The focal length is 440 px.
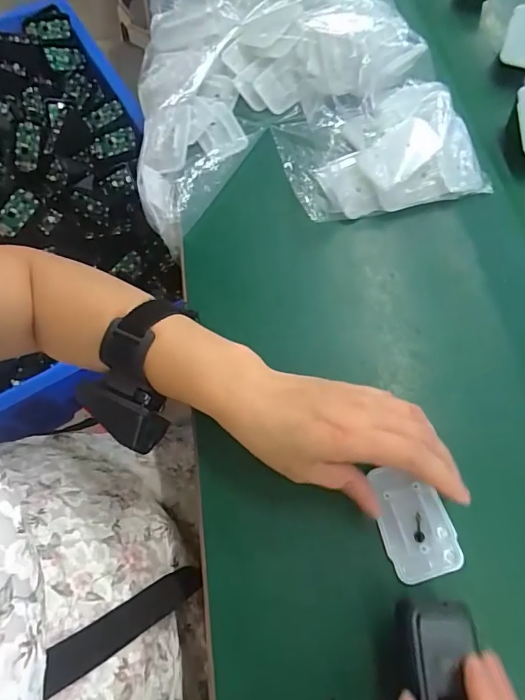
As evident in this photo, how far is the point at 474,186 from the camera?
1.227 ft

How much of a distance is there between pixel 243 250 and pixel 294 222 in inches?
2.09

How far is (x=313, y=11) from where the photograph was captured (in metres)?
0.407

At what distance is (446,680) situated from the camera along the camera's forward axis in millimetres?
231

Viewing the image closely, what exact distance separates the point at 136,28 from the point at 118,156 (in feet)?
3.272

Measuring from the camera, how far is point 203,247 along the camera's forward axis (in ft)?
1.293

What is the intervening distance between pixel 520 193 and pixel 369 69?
0.174 m

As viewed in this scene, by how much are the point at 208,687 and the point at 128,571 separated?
0.404 ft

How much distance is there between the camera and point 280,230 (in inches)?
15.53

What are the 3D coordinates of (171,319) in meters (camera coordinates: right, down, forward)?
(-0.063, -0.022, 0.307)

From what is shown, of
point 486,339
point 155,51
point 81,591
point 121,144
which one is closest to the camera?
point 81,591

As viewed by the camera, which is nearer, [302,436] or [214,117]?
[302,436]

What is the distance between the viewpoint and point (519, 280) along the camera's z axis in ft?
1.175

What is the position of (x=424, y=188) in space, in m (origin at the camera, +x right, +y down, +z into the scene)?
(0.140, -0.140, 0.371)

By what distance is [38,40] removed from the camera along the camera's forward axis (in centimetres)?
60.2

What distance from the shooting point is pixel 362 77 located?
360mm

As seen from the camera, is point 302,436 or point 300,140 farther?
point 300,140

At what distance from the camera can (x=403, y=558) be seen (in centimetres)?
29.5

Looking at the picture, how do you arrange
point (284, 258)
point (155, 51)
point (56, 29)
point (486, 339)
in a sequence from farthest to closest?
point (56, 29) > point (155, 51) > point (284, 258) > point (486, 339)

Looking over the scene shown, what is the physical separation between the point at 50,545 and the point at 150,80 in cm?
42.0

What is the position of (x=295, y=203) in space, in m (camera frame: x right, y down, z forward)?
(0.030, -0.136, 0.401)

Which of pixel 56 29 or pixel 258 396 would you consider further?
pixel 56 29

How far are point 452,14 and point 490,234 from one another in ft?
1.067
